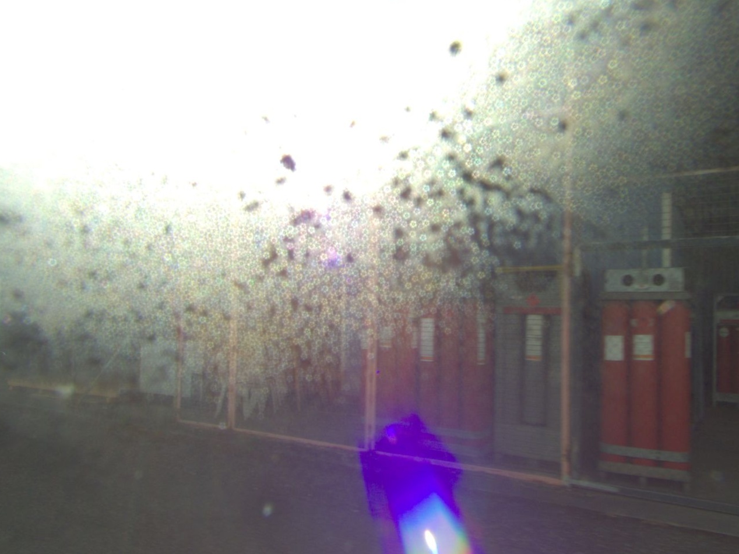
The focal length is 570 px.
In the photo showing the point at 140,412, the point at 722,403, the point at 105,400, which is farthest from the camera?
the point at 722,403

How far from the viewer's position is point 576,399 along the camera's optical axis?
535cm

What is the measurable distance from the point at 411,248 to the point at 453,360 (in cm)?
248

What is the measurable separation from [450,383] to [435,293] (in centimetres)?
88

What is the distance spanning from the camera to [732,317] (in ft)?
32.1

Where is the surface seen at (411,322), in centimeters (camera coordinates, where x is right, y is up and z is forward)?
(43, -46, 597)

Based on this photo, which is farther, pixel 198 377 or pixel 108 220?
pixel 108 220

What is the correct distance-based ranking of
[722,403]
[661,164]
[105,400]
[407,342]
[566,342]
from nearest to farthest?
[566,342] → [407,342] → [105,400] → [722,403] → [661,164]

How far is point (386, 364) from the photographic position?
20.0ft

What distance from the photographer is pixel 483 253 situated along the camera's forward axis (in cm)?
729

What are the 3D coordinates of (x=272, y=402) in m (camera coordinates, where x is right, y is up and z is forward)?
(-1.58, -1.97, 9.19)

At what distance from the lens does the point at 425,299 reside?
5925mm

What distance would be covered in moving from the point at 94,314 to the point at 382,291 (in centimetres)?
1263

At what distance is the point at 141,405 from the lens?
866cm

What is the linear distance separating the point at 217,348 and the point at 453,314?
416cm

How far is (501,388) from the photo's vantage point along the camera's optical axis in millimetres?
5588

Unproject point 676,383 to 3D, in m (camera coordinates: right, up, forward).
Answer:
(2.59, -0.87, 4.87)

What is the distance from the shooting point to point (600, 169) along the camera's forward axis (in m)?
12.9

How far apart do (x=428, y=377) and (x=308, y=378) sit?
3.77 m

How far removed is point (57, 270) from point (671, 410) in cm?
2207

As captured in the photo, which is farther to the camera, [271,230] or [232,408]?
[271,230]

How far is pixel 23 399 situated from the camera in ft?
29.6

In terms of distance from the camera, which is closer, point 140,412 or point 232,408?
point 140,412
